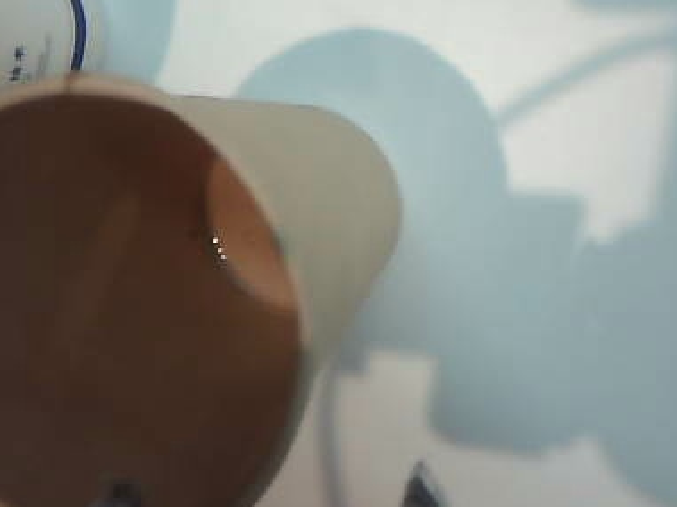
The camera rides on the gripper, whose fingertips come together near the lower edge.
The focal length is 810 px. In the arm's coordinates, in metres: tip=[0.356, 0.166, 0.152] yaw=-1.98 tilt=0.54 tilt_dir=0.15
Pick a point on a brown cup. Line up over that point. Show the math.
Brown cup: pixel (100, 313)
Going straight down, the gripper lands at: (457, 275)
Offset right in the picture ≈ -0.066 m
Offset up in the picture ≈ -0.004 m
Picture right, in the arm's axes = (cos(yaw), sin(yaw)) = (cos(-1.98), sin(-1.98)) = (-0.398, -0.917)
Picture up, in the arm's axes = (-sin(yaw), cos(yaw)) = (0.917, -0.398)
Move = offset right × picture right + offset up × picture up = -0.066 × (-0.398, -0.917) + (-0.004) × (0.917, -0.398) = (0.023, 0.062) m
Target = tip + move = (0.356, 0.166) + (0.023, 0.062) = (0.379, 0.228) m
Distance to move = √(0.023² + 0.062²) = 0.066 m
Lined up already (within 0.02 m)? 0.066 ≥ 0.02, so no
